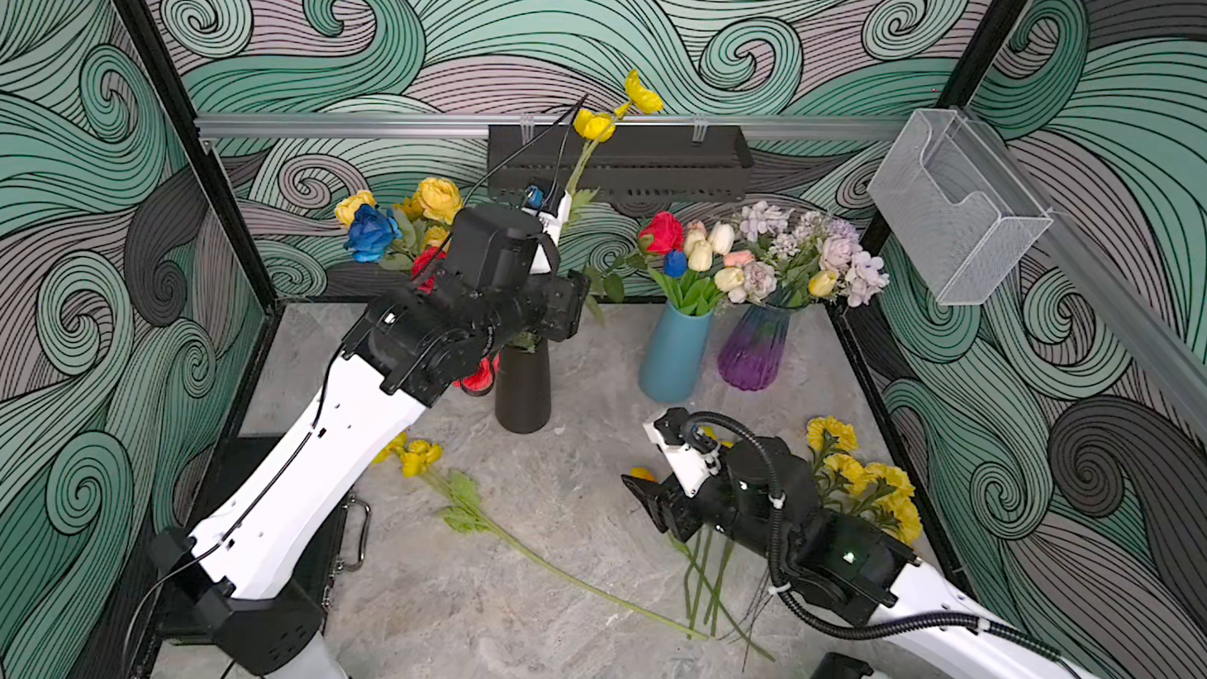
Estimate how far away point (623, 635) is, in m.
0.826
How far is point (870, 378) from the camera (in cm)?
117.6
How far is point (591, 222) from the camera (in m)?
1.138
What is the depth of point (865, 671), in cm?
64.9
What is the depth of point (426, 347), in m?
0.427
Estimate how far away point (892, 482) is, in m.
0.890
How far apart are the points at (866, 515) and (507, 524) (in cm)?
54.5
